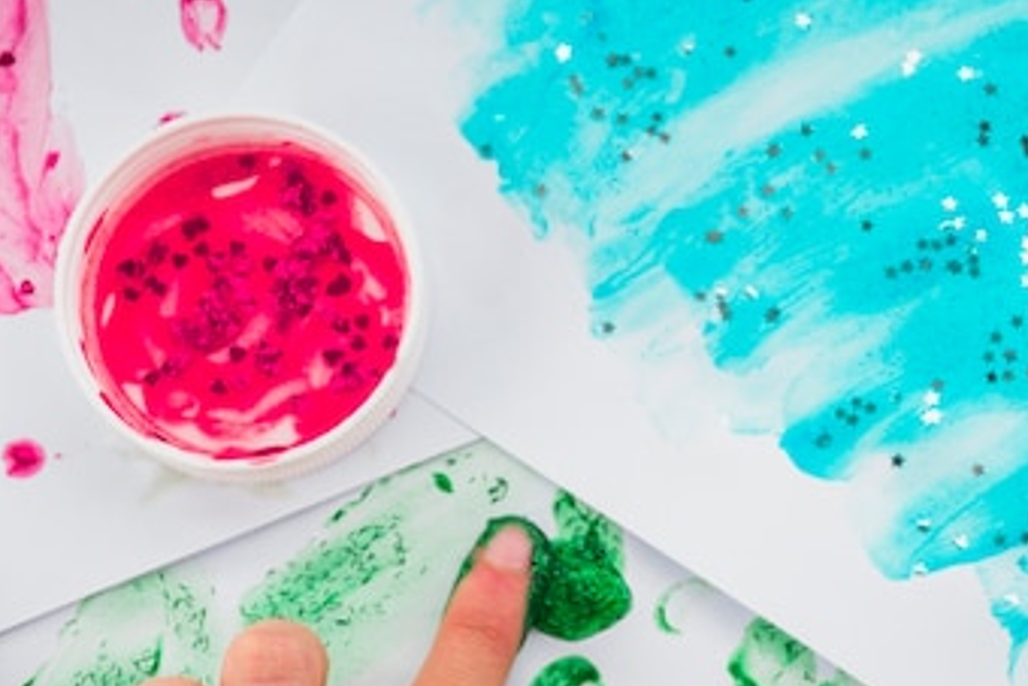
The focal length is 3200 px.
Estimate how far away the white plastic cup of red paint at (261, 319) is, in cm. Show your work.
Edge pixels: (53, 298), (423, 298)
True size ≈ 6.1 cm
Apparent size = 423 − 53 = 370 px
Distance from the camera = focal length × true size / apparent size = 3200 × 6.1 / 370 = 52.8 cm
